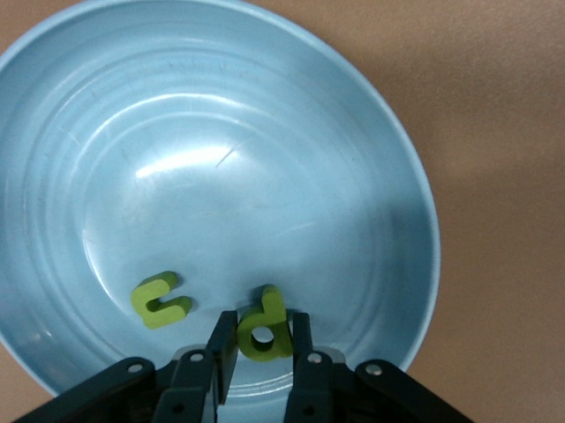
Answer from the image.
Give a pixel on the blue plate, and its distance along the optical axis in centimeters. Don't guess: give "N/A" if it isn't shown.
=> (371, 176), 13.3 centimeters
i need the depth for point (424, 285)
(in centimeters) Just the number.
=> 12.8
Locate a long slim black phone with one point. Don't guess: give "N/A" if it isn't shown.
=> N/A
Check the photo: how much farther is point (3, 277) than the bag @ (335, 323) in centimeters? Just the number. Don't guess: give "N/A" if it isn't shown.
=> N/A
